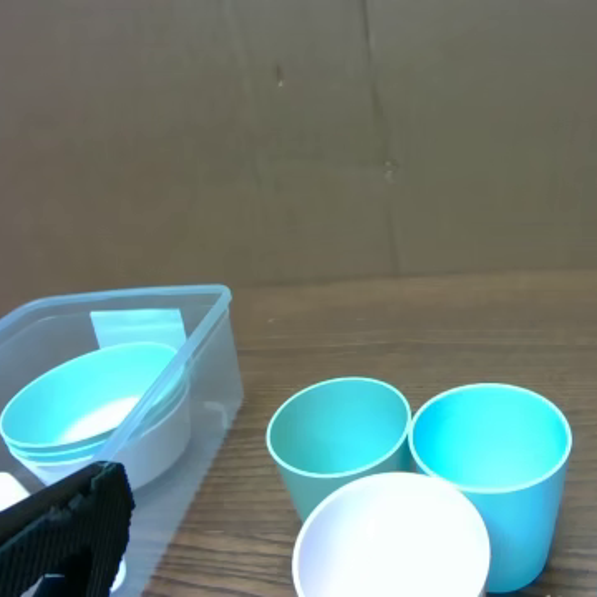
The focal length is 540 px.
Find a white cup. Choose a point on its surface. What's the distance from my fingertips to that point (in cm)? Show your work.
Where the fingertips would meet: pixel (377, 493), depth ≈ 9.5 cm
White cup: pixel (392, 538), depth ≈ 21.4 cm
Forward = object depth - fingertip depth = 21.4 - 9.5 = 11.9 cm
Right of the fingertips ≈ 0.6 cm
Down from the fingertips ≈ 6.2 cm
Distance = sqrt(forward^2 + right^2 + down^2) = sqrt(11.9^2 + 0.6^2 + 6.2^2) = 13.4 cm
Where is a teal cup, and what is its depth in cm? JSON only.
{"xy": [491, 440], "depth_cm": 29.4}
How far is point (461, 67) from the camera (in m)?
0.524
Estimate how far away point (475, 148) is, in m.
0.557
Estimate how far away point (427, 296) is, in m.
0.590
